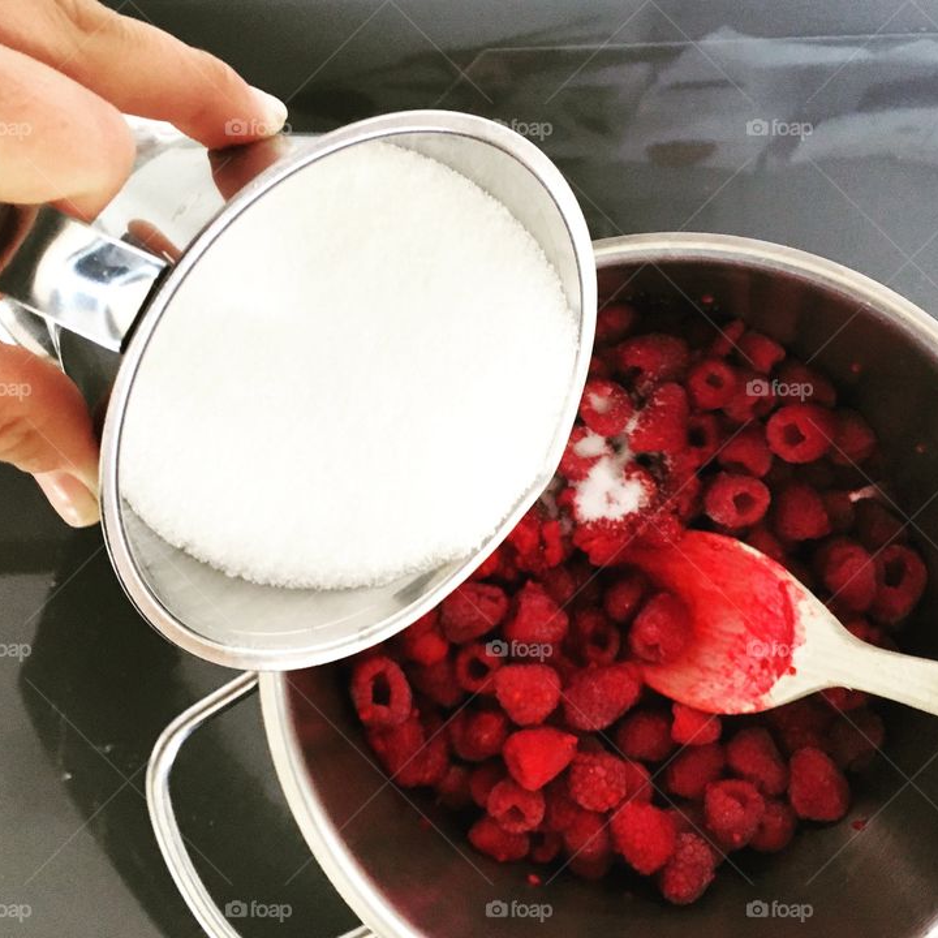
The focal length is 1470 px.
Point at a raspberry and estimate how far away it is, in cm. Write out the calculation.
Position in the image: (898, 584)
Edges: (889, 622), (907, 547)
Size in the image = √((907 - 889)² + (622 - 547)²) = 77 px
Real size ≈ 2.1 cm
Depth = focal length · real size / size in the image = 1470 · 2.1 / 77 = 40.1 cm
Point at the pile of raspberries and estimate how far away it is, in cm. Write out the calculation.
Position in the image: (590, 622)
Edges: (502, 861), (804, 366)
Size in the image = √((804 - 502)² + (861 - 366)²) = 580 px
Real size ≈ 16.1 cm
Depth = focal length · real size / size in the image = 1470 · 16.1 / 580 = 40.8 cm
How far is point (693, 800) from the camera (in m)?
0.41
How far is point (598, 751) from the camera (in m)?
0.41
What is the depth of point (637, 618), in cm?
40.6
